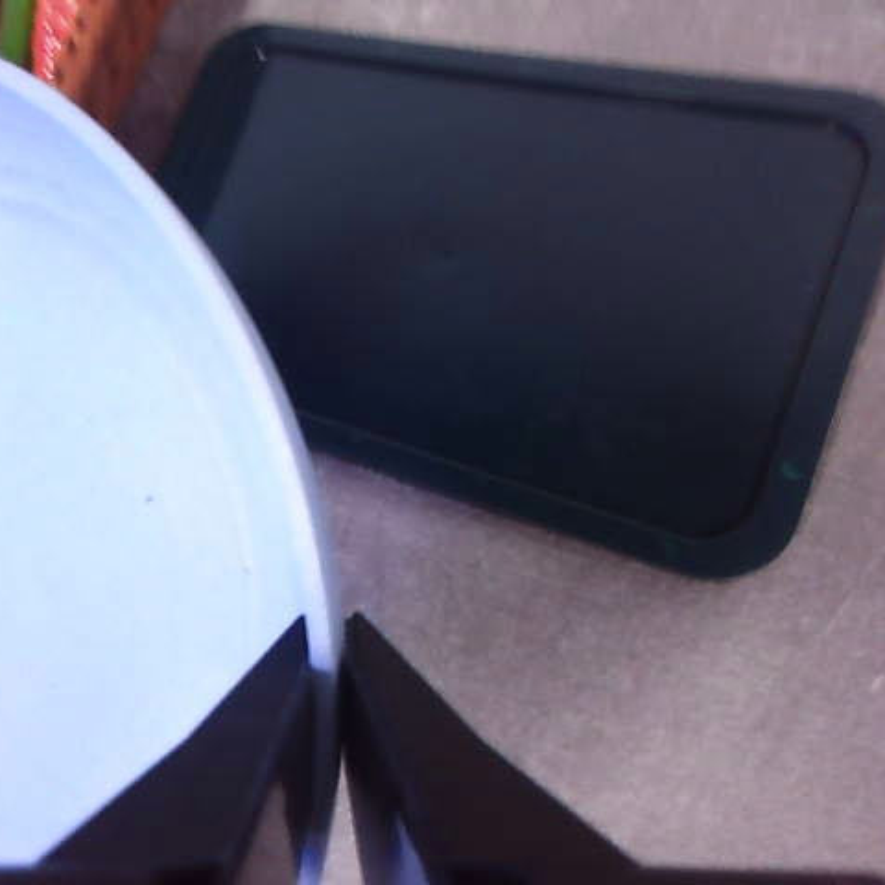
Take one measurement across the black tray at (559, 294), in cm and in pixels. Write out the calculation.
True size ≈ 26.9 cm
Edge pixels: (176, 141), (848, 358)
Size in the image = √((848 − 176)² + (358 − 141)²) = 706 px
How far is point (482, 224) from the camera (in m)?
0.303
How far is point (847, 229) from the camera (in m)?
0.258
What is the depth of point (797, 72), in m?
0.278
